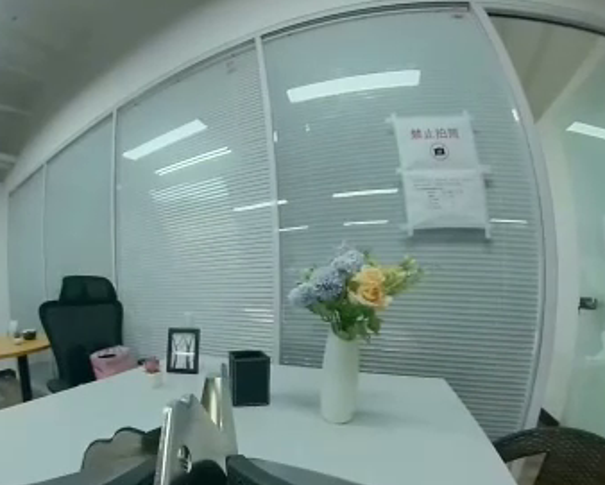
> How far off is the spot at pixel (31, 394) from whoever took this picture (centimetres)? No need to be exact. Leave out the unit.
101
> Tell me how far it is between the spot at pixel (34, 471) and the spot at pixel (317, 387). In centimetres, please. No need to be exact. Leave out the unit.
68
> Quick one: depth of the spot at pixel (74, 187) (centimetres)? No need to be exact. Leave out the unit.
169
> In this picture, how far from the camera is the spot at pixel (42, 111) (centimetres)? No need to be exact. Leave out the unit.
203
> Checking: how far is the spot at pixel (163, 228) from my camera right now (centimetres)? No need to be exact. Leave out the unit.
139
